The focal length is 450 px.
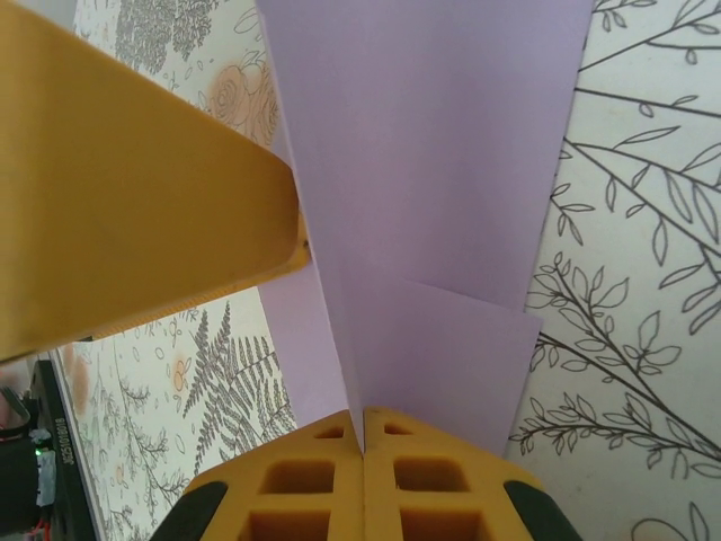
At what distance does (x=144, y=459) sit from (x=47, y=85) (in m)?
0.224

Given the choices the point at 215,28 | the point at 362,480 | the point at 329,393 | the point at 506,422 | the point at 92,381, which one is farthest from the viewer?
the point at 92,381

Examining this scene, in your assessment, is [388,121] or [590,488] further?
[388,121]

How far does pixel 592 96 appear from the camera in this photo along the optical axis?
82mm

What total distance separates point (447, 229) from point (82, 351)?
0.307 meters

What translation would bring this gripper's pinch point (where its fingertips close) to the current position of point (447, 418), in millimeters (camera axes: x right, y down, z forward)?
(18, -2, 1)

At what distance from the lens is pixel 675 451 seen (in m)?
0.070

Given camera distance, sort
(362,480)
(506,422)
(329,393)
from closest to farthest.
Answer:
(362,480)
(506,422)
(329,393)

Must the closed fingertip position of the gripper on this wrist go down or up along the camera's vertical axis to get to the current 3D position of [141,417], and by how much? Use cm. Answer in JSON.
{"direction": "down", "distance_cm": 4.2}

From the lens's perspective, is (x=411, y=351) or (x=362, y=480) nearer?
(x=362, y=480)

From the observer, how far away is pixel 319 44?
0.117 metres

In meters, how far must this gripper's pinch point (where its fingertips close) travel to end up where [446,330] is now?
0.028

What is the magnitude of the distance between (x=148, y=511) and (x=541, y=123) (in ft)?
0.782

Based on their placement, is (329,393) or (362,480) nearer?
(362,480)

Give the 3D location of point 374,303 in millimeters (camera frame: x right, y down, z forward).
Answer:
(3, 8, 103)

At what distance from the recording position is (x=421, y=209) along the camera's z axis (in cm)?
10.2

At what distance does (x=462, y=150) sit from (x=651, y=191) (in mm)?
38

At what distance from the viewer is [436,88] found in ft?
0.336

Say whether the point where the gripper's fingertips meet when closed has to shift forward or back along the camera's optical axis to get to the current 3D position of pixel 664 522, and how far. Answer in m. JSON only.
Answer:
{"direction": "back", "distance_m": 0.023}

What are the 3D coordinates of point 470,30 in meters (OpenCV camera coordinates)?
(0.024, -0.053, 0.098)

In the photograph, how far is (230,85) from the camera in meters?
0.180

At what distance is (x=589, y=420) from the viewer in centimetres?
7.9

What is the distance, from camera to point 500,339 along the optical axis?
0.091m

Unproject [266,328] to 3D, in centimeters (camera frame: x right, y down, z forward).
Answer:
(-3.2, 2.0, 15.1)

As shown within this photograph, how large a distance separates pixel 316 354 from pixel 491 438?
0.192 feet

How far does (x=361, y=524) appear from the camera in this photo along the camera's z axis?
5.6 centimetres

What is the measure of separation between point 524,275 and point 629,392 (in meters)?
0.027
